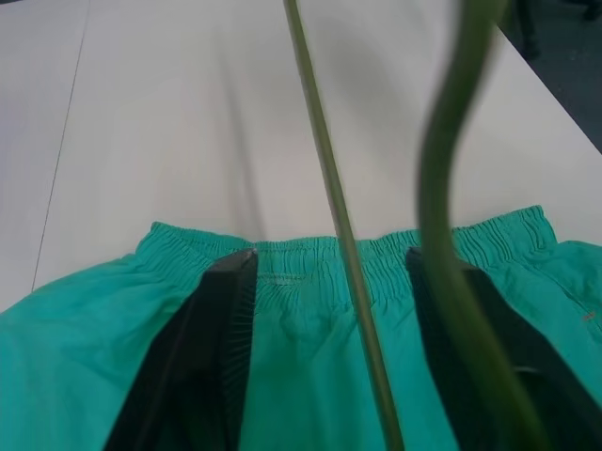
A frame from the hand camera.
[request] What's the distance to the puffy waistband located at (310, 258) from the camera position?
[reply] 21.2 centimeters.
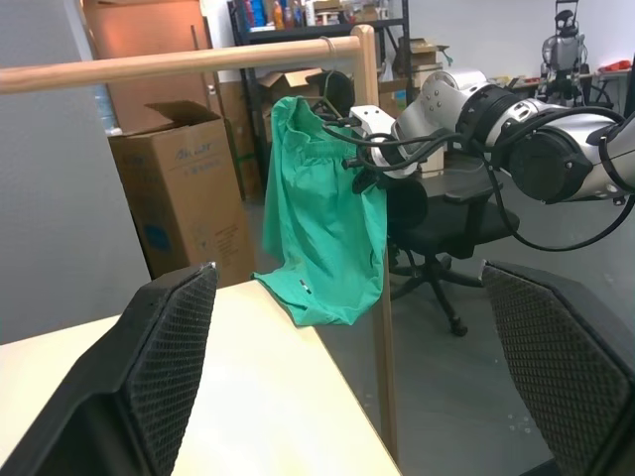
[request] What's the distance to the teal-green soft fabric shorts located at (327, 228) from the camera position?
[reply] 53.0 centimeters.
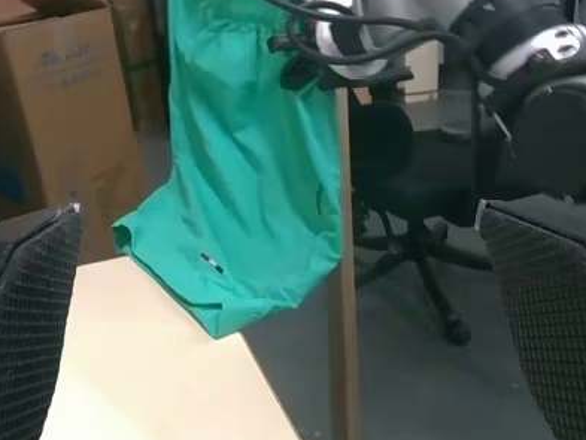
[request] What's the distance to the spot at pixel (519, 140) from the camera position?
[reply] 34.6 centimeters.
